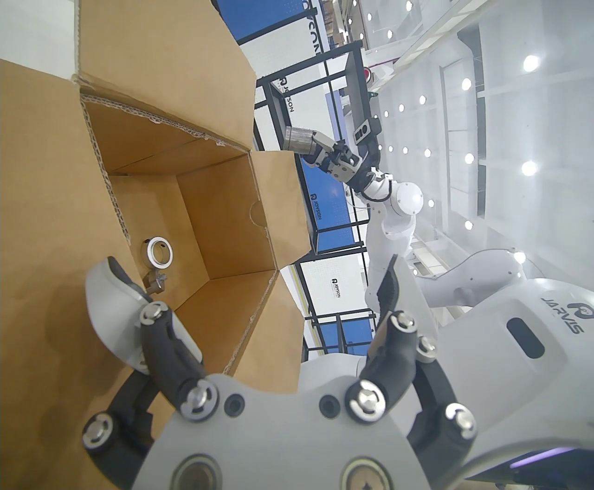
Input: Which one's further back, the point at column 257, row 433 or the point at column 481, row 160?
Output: The point at column 481, row 160.
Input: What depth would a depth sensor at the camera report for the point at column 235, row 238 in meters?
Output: 0.430 m.
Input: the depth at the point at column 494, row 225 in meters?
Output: 3.867 m.
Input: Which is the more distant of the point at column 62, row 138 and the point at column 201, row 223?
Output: The point at column 201, row 223.
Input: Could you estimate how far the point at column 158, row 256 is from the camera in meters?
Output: 0.345 m.
